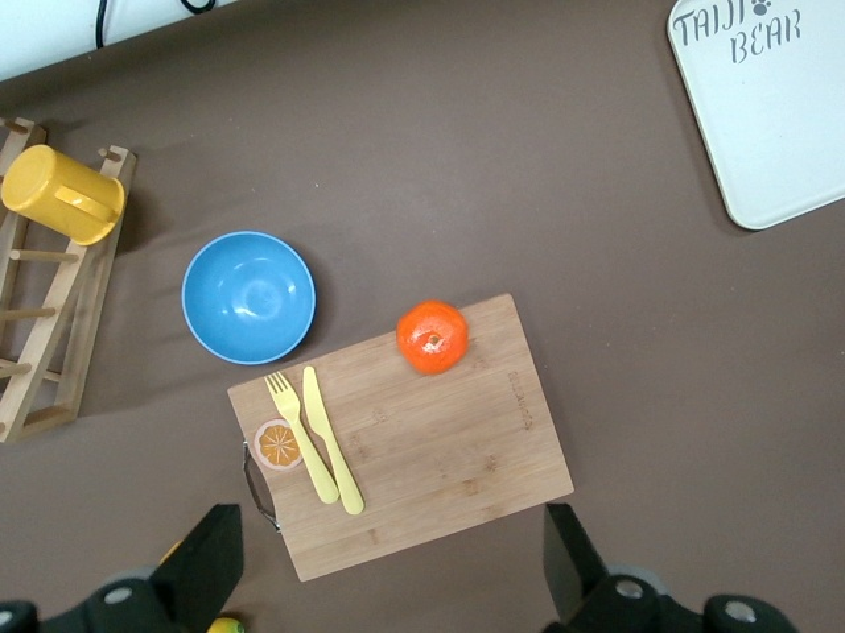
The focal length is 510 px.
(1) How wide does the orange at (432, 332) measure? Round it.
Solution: The true width of the orange at (432, 332) is 7 centimetres.
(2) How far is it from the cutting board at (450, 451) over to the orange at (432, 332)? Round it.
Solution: The vector from the cutting board at (450, 451) to the orange at (432, 332) has a length of 15 centimetres.
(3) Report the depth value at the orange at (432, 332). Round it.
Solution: The distance between the lens and the orange at (432, 332) is 50 centimetres.
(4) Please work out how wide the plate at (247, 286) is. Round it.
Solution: Width-wise, the plate at (247, 286) comes in at 13 centimetres.
